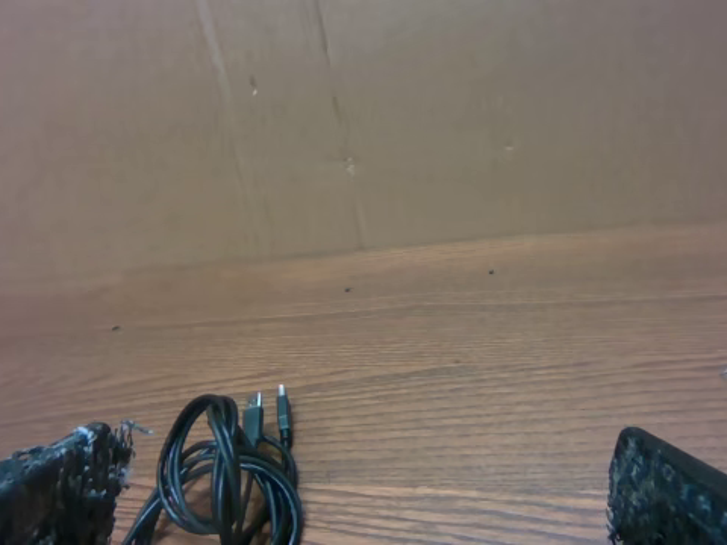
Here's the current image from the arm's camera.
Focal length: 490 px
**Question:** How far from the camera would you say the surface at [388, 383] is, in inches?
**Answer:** 15.7

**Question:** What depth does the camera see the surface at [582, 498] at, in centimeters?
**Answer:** 27.4

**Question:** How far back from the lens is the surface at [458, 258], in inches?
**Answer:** 22.7

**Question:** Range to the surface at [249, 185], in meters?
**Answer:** 0.655

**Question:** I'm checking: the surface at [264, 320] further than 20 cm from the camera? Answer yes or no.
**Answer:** Yes.

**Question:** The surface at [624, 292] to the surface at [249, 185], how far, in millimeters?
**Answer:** 464

